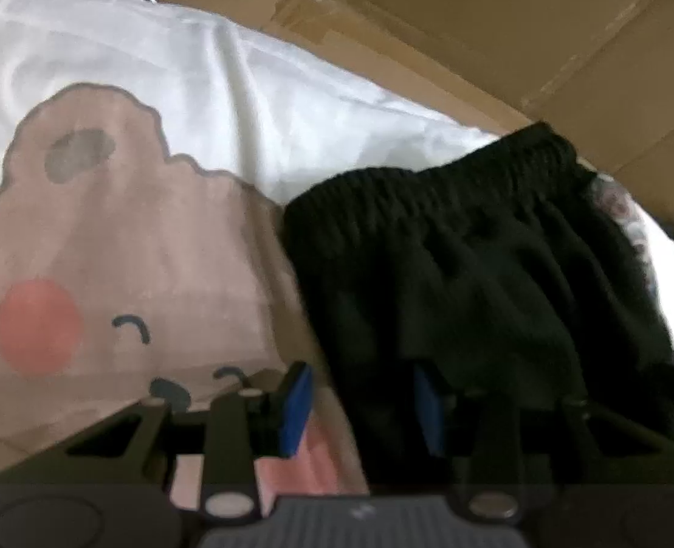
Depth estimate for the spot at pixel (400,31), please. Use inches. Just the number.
12.4

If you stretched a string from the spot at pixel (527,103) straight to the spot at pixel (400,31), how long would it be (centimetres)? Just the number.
12.4

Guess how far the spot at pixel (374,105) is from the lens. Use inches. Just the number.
9.5

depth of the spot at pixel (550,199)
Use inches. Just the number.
7.5

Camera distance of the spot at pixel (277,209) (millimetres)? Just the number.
191

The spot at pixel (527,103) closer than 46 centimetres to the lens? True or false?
True.

